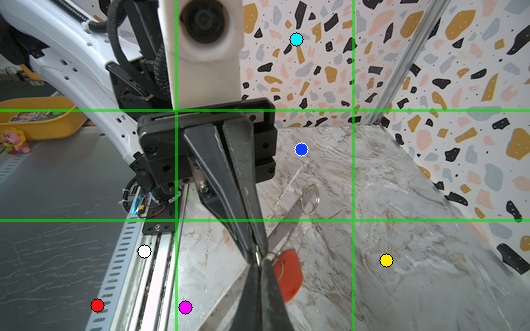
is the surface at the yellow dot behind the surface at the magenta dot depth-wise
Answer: Yes
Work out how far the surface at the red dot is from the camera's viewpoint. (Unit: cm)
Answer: 32.7cm
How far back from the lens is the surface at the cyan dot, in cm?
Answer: 57.2cm
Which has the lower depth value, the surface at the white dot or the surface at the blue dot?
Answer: The surface at the white dot
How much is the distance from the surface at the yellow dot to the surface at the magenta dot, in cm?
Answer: 42.0cm
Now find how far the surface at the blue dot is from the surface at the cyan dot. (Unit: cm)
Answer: 32.0cm
